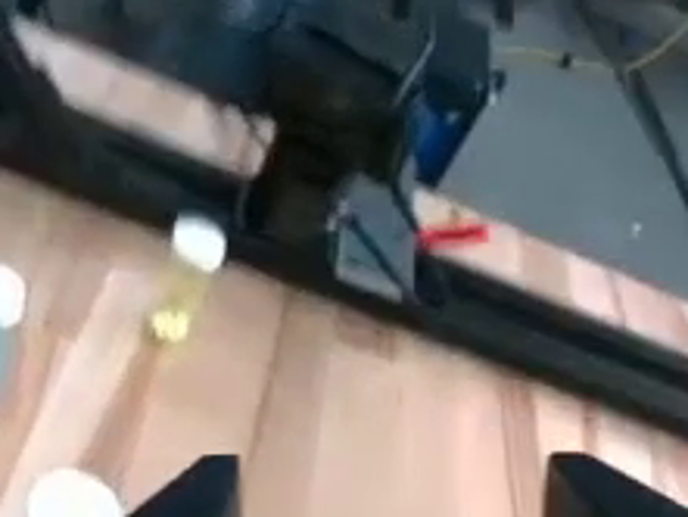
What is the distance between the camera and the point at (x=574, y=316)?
About 67.0 cm from the camera.
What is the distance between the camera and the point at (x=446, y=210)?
About 75.1 cm from the camera.
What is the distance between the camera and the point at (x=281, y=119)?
About 56.7 cm from the camera.
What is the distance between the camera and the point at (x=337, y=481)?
About 49.2 cm from the camera.
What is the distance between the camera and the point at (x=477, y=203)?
About 267.9 cm from the camera.
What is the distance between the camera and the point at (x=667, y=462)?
About 61.9 cm from the camera.
